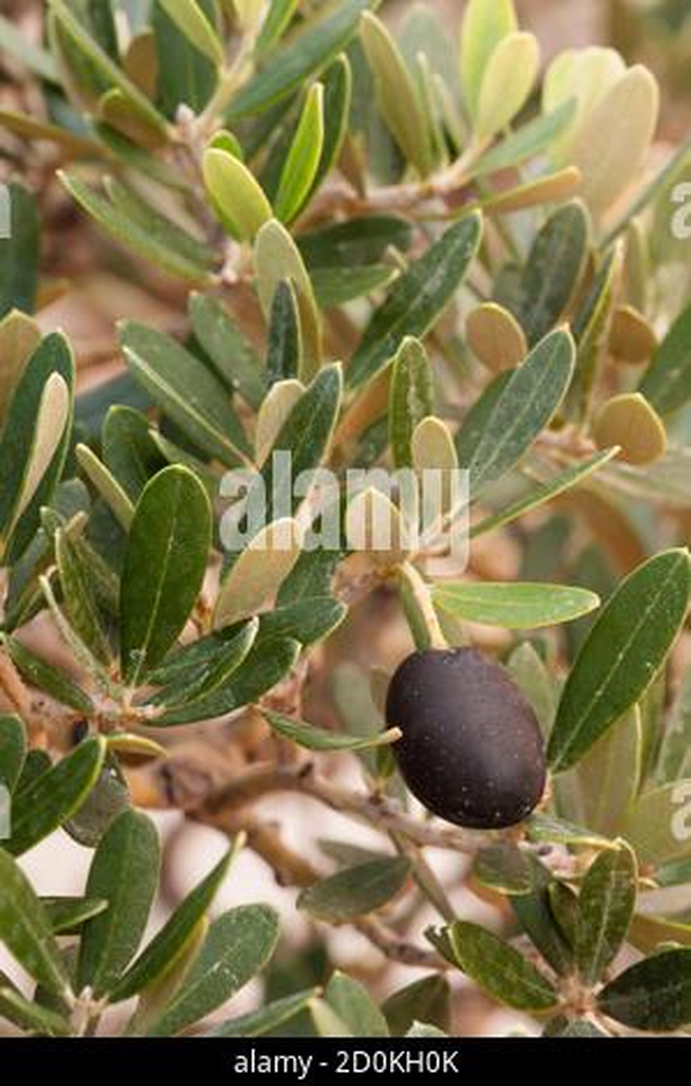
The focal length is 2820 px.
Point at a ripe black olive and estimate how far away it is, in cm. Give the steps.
Position in the image: (465, 738)
Endpoints: (417, 652), (514, 823)
Apparent size = sqrt((514 - 417)^2 + (823 - 652)^2) = 197 px
True size ≈ 2.1 cm
Distance from the camera = focal length * true size / apparent size = 2820 * 2.1 / 197 = 30.1 cm
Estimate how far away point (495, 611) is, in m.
0.302
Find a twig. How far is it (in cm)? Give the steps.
Position in the image: (292, 779)
Endpoints: (144, 770), (491, 835)
Apparent size = sqrt((491 - 144)^2 + (835 - 770)^2) = 353 px
True size ≈ 4.5 cm
Distance from the camera = focal length * true size / apparent size = 2820 * 4.5 / 353 = 35.9 cm
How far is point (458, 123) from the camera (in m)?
0.386
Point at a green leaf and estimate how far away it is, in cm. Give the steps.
Position in the image: (162, 567)
Endpoints: (135, 680), (183, 467)
Apparent size = sqrt((183 - 135)^2 + (680 - 467)^2) = 218 px
True size ≈ 2.3 cm
Distance from the camera = focal length * true size / apparent size = 2820 * 2.3 / 218 = 29.8 cm
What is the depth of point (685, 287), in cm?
38.9
